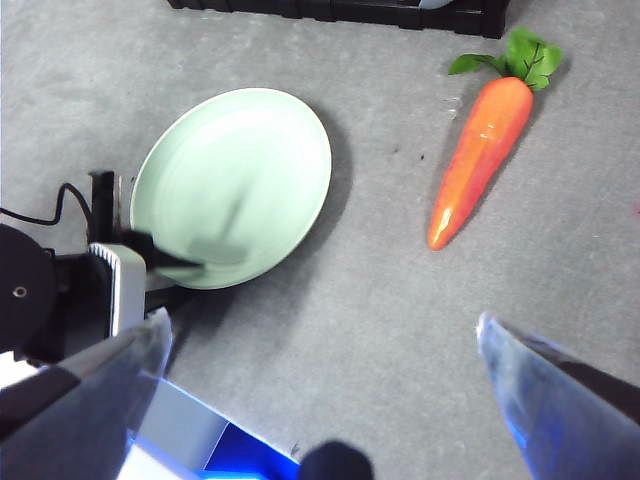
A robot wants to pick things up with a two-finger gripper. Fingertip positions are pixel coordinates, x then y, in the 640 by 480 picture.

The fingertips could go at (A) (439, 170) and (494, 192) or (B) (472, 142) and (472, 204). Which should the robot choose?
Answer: A

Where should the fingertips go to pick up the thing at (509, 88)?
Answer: [[440, 160], [506, 184]]

